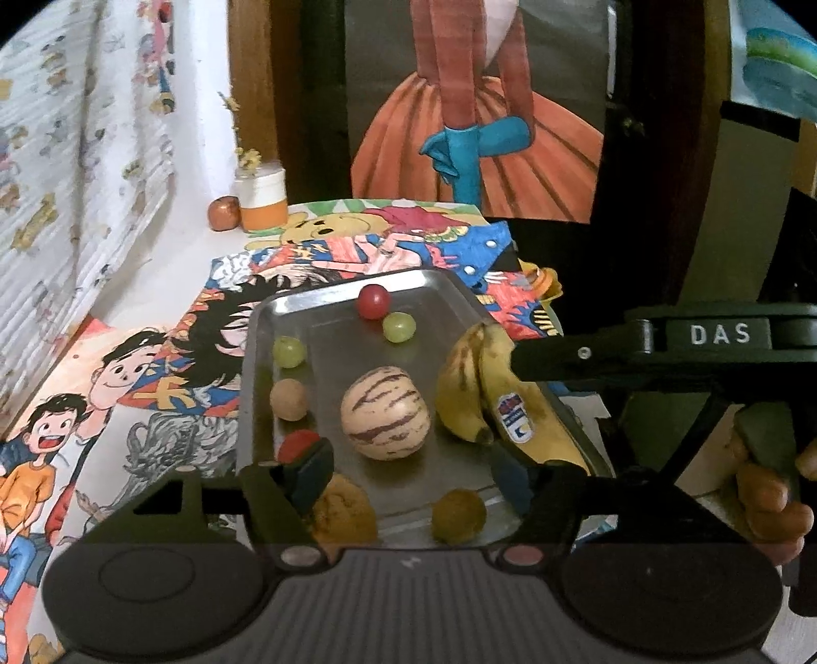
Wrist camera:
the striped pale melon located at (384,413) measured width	4.6 cm
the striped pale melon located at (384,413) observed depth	19.3 cm
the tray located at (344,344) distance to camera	31.0 cm
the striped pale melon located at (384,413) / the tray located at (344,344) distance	13.0 cm
